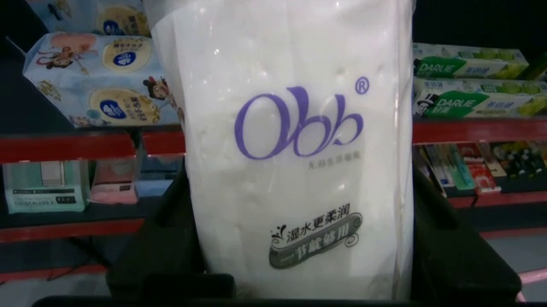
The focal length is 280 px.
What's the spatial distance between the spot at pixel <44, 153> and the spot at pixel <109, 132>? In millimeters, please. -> 102
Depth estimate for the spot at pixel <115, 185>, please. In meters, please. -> 0.733
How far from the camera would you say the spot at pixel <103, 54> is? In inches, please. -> 12.4
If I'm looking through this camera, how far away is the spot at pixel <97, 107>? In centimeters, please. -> 33.4
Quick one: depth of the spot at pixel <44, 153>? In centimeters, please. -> 38.7
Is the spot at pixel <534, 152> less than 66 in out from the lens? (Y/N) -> Y
